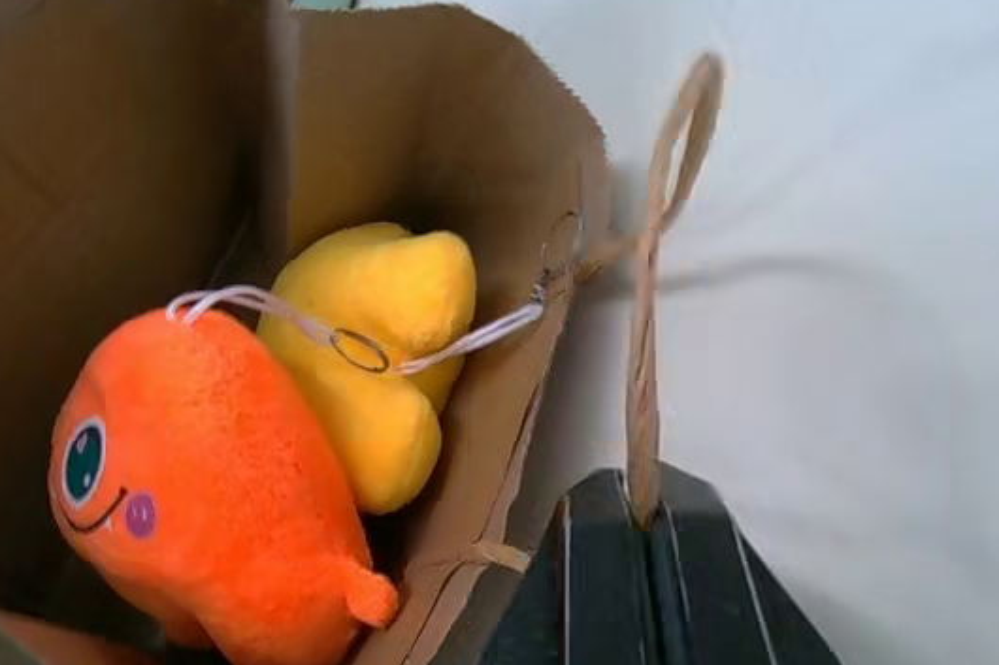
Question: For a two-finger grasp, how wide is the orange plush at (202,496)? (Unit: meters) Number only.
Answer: 0.057

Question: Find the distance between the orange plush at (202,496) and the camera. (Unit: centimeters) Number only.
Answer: 15.7

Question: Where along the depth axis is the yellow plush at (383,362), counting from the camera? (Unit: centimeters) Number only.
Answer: 18.9

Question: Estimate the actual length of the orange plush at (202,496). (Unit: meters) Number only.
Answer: 0.088

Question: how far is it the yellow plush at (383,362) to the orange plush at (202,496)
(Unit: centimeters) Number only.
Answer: 5.3

